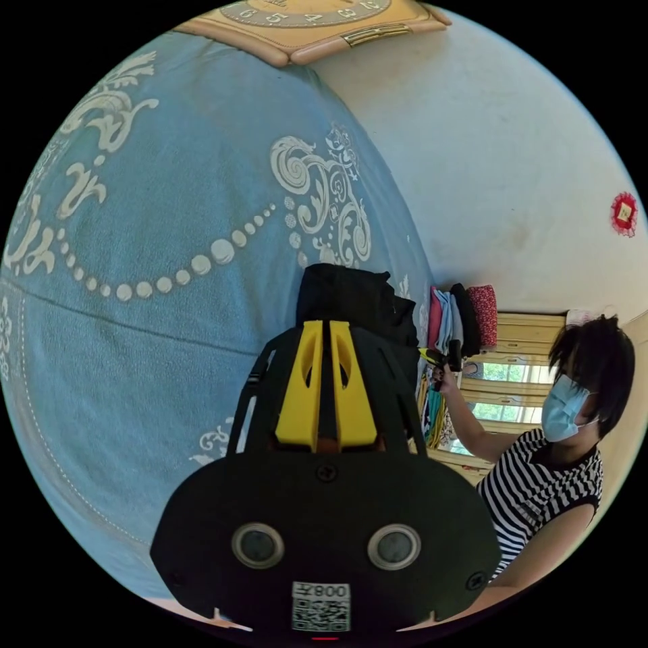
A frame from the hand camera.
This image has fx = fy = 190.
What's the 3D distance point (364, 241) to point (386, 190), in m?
0.249 m
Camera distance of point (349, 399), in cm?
7.4 cm
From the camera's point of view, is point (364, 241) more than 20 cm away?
yes
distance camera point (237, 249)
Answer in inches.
6.0 in
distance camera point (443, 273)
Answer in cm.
100.9 cm
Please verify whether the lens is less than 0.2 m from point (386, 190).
no
